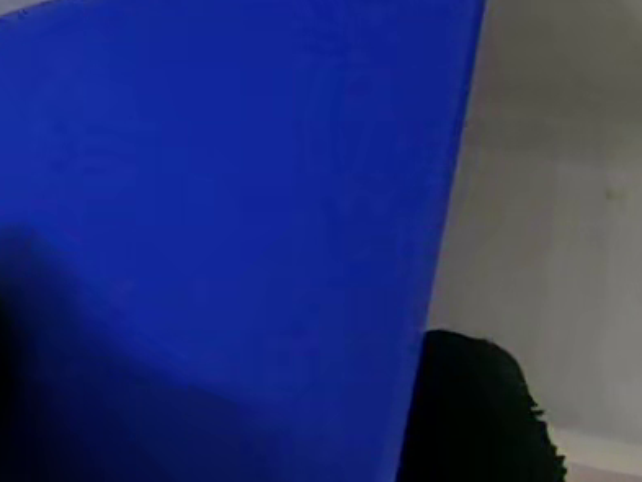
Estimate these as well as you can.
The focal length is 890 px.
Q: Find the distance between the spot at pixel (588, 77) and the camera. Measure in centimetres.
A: 12.6 cm
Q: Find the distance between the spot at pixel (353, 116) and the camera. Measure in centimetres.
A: 9.6 cm
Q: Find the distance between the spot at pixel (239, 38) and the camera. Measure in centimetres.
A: 10.8 cm
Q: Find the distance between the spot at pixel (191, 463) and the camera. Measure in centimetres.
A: 8.7 cm
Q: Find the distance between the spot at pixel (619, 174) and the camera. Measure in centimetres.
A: 13.5 cm
